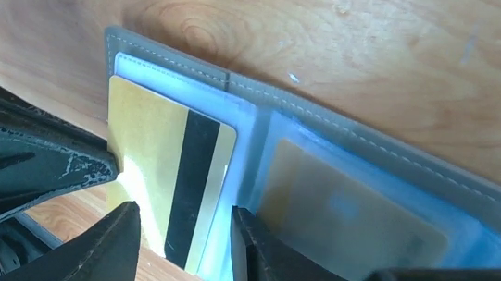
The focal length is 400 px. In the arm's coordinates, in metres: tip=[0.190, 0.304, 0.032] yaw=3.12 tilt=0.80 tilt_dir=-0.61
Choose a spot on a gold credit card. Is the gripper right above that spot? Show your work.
Gold credit card: pixel (169, 145)
Spot straight below the gripper: (203, 200)
Gap right in the picture ~ -0.013 m
Gap up in the picture ~ 0.022 m
Picture right, in the arm's axes = (cos(yaw), sin(yaw)) = (cos(3.12), sin(3.12)) = (-1.000, 0.022)
Picture up, in the arm's axes = (-sin(yaw), cos(yaw)) = (-0.022, -1.000)
Move = gap right * picture right + gap up * picture up = -0.013 * (-1.000, 0.022) + 0.022 * (-0.022, -1.000) = (0.013, -0.022) m
Goal = tip + move = (0.190, 0.304) + (0.013, -0.022) = (0.203, 0.282) m
Length of the move = sqrt(0.013**2 + (-0.022)**2) = 0.026 m
Lined up (within 0.02 m)? 0.026 >= 0.02, so no
